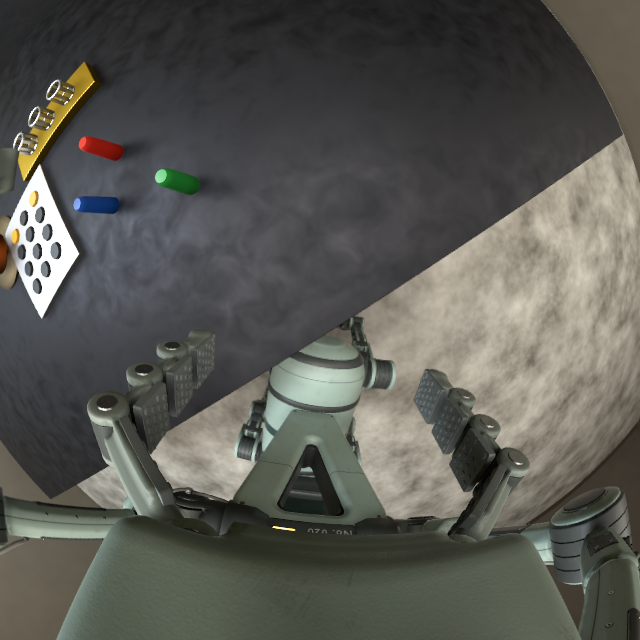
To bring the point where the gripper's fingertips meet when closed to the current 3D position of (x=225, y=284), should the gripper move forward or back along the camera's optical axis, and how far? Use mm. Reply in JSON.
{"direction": "forward", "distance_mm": 270}

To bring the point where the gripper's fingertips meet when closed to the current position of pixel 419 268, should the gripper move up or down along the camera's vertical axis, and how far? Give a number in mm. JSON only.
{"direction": "up", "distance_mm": 109}

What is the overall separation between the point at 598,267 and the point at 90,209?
2.559 meters

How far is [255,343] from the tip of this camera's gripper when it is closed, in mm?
319

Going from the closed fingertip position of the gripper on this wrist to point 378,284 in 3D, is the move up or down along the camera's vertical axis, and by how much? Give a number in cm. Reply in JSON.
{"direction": "up", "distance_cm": 8.2}

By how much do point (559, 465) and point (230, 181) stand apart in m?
3.555

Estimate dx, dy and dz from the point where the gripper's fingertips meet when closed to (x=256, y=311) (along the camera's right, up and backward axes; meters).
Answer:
(-0.101, 0.041, -0.284)

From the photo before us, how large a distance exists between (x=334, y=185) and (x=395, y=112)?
163mm

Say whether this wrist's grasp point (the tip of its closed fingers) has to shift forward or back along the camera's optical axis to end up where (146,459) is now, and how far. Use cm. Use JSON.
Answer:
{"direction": "back", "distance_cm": 9.2}

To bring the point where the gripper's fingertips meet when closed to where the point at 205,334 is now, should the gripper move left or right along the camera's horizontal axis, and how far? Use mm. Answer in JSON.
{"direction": "left", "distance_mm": 58}

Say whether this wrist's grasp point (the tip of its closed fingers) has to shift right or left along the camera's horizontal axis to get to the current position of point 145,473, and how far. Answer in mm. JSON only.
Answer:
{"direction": "left", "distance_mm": 43}

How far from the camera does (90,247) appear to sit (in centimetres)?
38.7

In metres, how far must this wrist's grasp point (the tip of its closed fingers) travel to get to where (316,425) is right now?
0.534

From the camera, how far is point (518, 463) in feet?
0.240

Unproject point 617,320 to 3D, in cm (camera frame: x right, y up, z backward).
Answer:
(254.3, -0.4, -137.5)

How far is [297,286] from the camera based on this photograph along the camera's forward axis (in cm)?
42.0

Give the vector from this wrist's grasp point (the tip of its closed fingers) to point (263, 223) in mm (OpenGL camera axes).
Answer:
(-84, 171, -243)

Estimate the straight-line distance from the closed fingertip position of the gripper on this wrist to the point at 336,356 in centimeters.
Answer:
53.5

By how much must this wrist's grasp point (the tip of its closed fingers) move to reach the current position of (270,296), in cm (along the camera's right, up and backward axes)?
(-7.7, 6.4, -27.7)

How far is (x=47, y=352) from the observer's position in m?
0.454
